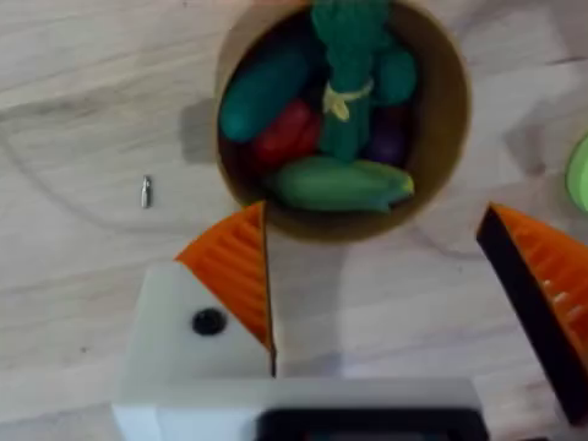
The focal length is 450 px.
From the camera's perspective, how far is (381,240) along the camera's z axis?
0.37 meters

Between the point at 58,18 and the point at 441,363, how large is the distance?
1.356 ft

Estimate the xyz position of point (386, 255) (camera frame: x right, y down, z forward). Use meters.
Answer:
(0.076, 0.029, 0.375)

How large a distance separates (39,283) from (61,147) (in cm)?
11.0

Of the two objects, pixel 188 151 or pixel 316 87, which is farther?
pixel 188 151

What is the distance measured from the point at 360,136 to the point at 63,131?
8.22 inches

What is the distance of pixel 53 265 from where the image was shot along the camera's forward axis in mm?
336

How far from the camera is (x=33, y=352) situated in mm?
356

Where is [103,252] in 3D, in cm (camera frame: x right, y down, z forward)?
(-14.8, 2.5, 33.9)

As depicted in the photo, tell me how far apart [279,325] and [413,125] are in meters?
0.20

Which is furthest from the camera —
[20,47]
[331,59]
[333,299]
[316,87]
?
[333,299]

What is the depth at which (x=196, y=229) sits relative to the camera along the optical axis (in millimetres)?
346

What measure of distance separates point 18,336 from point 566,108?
469mm

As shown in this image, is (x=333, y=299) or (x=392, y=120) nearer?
(x=392, y=120)

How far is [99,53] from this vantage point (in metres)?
0.30

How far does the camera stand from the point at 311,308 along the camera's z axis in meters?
0.38

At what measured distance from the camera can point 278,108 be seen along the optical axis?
24.2 cm

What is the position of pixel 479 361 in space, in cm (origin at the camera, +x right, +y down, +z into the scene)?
(17.1, 13.1, 42.2)

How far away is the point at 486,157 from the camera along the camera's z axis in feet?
1.18

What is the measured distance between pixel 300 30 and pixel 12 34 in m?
0.19

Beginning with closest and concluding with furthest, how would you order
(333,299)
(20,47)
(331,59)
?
(331,59) → (20,47) → (333,299)

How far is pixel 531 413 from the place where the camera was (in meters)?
0.45

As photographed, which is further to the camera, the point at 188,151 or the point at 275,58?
the point at 188,151
